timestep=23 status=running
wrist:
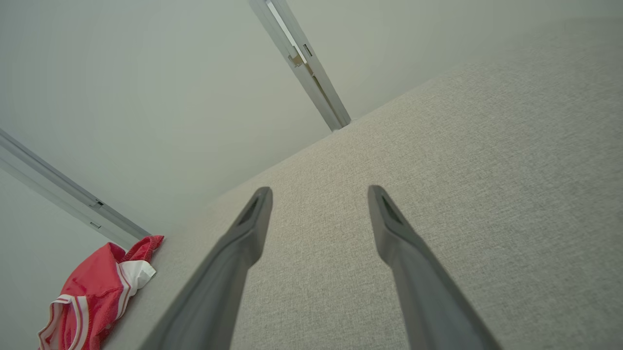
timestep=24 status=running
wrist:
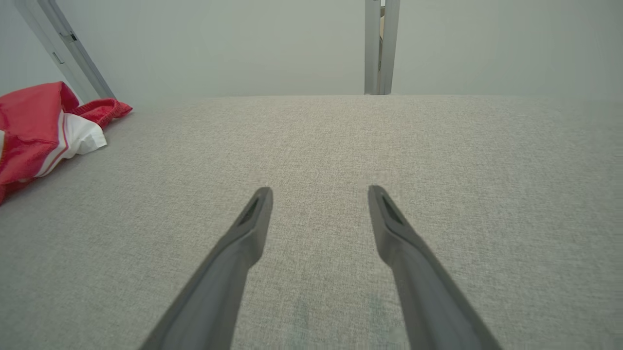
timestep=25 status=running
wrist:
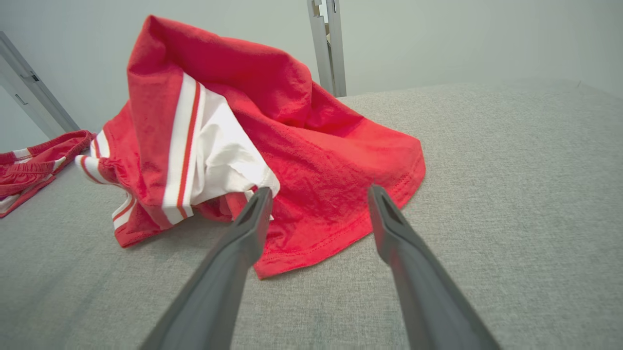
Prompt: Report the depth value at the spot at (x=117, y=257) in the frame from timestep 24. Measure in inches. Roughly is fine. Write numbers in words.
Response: Eight inches.

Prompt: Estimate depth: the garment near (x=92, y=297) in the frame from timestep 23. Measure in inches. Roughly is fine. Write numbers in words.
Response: Fifteen inches.

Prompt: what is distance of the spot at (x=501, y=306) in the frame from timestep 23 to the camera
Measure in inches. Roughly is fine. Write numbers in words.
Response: Six inches.

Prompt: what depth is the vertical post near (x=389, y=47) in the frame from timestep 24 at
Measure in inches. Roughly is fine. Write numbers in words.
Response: Twenty-four inches.

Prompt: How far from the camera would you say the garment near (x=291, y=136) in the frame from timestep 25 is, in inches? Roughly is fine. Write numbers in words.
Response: Eight inches.

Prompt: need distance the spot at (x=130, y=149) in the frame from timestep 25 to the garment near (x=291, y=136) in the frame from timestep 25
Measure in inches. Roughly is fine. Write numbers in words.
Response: Five inches.

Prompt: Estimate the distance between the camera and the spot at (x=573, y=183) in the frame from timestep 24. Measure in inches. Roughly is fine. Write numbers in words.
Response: Eight inches.

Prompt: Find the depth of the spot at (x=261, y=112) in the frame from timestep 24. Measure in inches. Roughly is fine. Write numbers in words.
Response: Fifteen inches.

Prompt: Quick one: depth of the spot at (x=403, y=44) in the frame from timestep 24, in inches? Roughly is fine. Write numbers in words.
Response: Twenty-three inches.

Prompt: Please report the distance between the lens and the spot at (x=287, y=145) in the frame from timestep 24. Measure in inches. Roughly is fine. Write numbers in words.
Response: Eleven inches.

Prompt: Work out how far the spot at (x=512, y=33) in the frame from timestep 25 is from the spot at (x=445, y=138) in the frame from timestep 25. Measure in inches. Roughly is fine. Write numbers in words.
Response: Twenty-two inches.

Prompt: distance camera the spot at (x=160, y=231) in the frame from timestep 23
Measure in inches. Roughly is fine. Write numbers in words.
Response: Forty-two inches.

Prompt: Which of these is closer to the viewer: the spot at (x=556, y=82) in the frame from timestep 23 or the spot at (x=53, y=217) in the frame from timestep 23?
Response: The spot at (x=556, y=82) in the frame from timestep 23.

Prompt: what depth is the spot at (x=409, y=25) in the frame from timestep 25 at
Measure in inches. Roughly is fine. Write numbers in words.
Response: Twenty-four inches.

